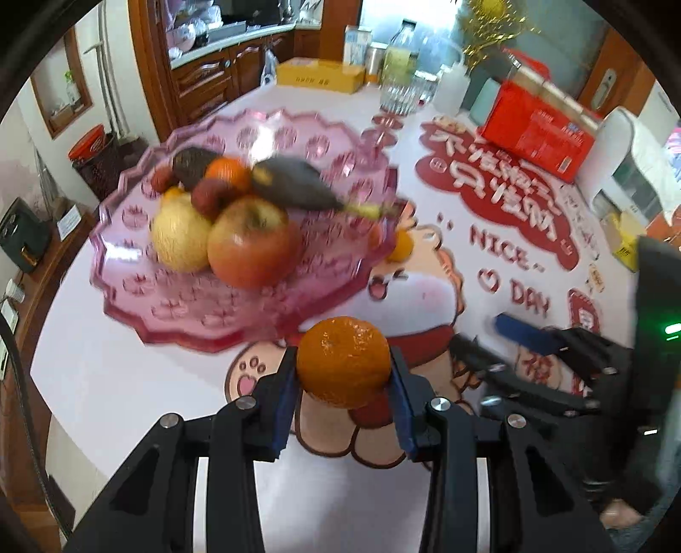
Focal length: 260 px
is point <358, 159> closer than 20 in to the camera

yes

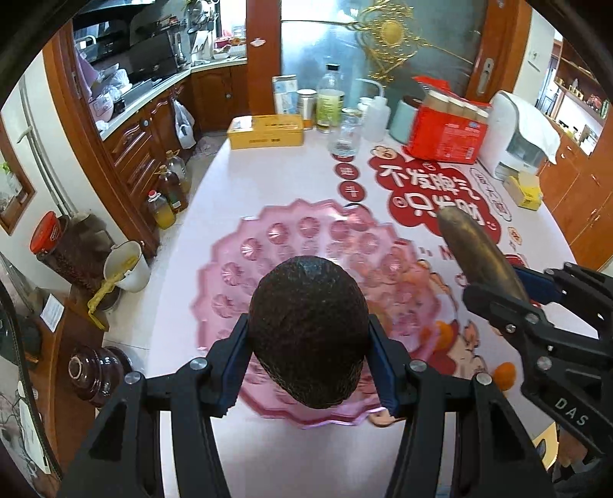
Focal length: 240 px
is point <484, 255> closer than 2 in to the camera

no

